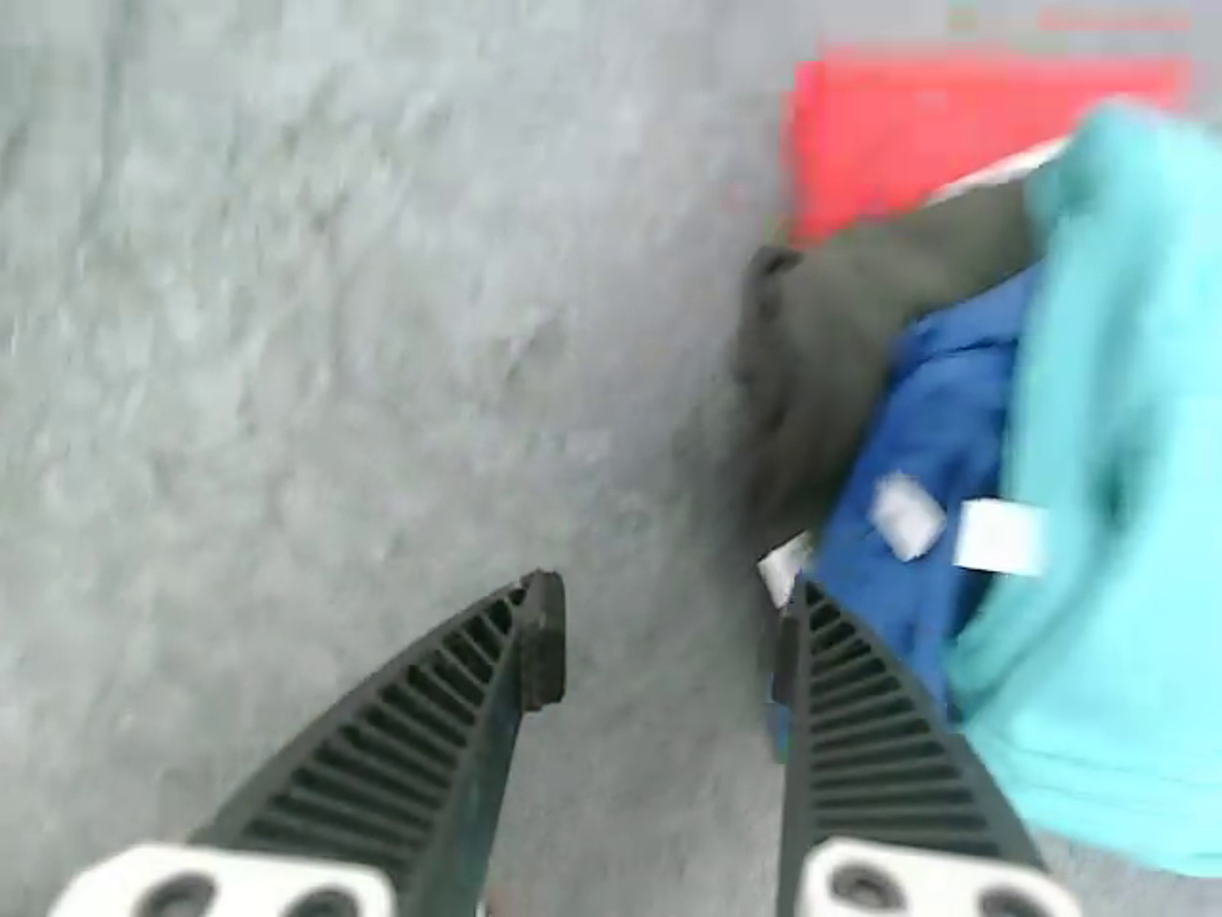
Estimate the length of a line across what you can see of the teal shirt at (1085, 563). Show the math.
Physical size ≈ 15.8 cm
Edge pixels: (1085, 121), (1085, 839)
Size in pixels = 839 − 121 = 718 px
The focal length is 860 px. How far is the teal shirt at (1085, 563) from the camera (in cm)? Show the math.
Depth = focal length × physical size ÷ size in pixels = 860 × 15.8 ÷ 718 = 18.9 cm
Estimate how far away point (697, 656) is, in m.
0.257
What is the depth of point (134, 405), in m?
0.227
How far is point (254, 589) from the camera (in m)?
0.229
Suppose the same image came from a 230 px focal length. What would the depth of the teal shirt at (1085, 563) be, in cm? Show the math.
Depth = focal length × physical size ÷ size in pixels = 230 × 15.8 ÷ 718 = 5.1 cm
